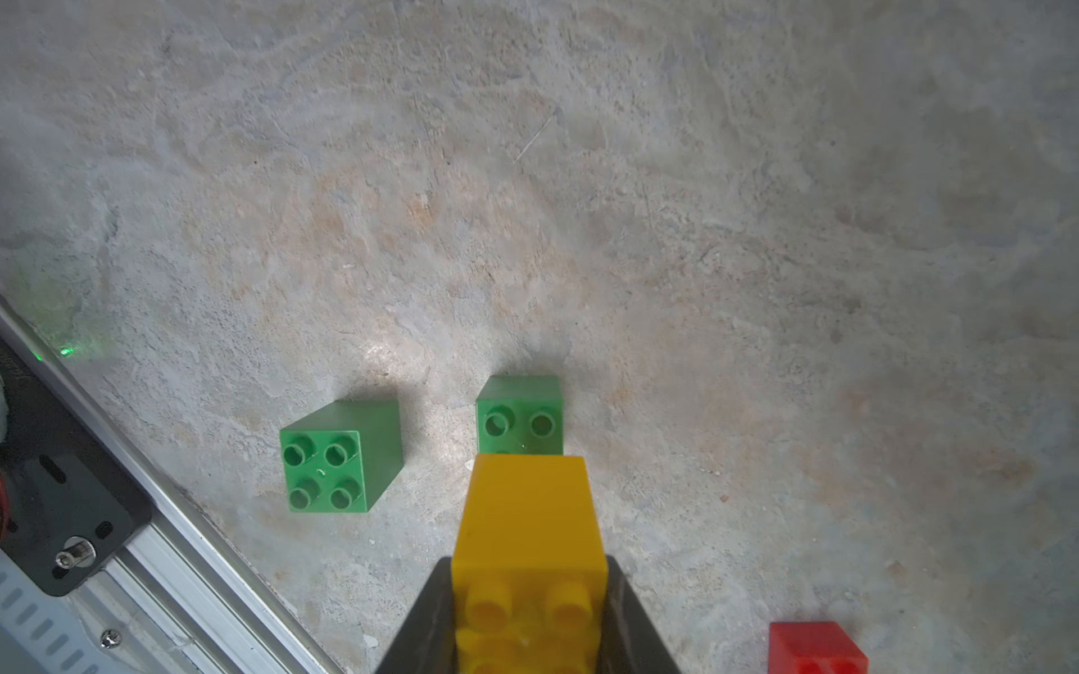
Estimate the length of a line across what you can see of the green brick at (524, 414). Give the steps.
Real size ~ 3.3 cm
Edges: (475, 414), (563, 415)
Size in pixels = sqrt((563 - 475)**2 + (415 - 414)**2) = 88 px
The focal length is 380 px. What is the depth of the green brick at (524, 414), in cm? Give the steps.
Distance from the camera = focal length * real size / size in pixels = 380 * 3.3 / 88 = 14.2 cm
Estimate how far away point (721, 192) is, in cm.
16.0
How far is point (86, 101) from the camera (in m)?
0.169
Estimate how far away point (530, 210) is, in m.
0.165
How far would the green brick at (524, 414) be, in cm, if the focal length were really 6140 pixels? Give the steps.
Distance from the camera = focal length * real size / size in pixels = 6140 * 3.3 / 88 = 230.2 cm
